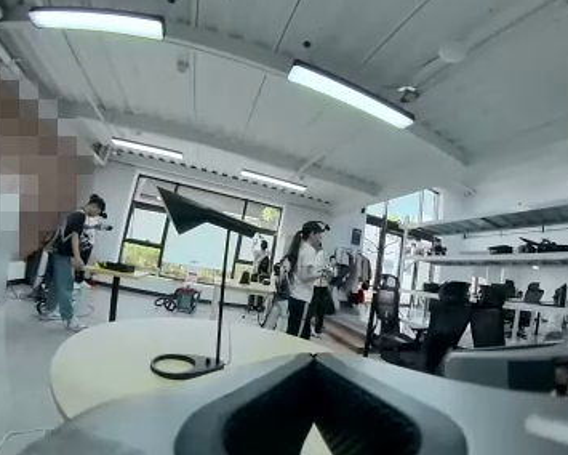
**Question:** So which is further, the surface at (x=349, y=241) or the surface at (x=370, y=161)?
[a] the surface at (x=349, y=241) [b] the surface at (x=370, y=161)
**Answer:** a

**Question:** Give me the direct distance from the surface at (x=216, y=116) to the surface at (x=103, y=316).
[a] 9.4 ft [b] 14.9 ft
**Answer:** a

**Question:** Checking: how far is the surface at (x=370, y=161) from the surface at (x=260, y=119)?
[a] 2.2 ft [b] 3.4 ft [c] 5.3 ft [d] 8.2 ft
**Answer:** c

